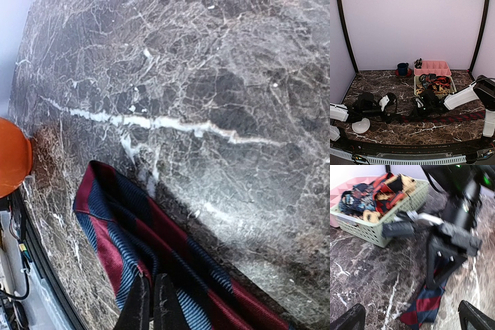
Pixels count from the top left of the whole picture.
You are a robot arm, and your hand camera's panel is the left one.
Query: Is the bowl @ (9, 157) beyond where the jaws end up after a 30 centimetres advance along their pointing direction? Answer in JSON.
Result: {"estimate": false}
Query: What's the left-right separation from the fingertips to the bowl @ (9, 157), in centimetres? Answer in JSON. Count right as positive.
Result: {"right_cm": -17.6}
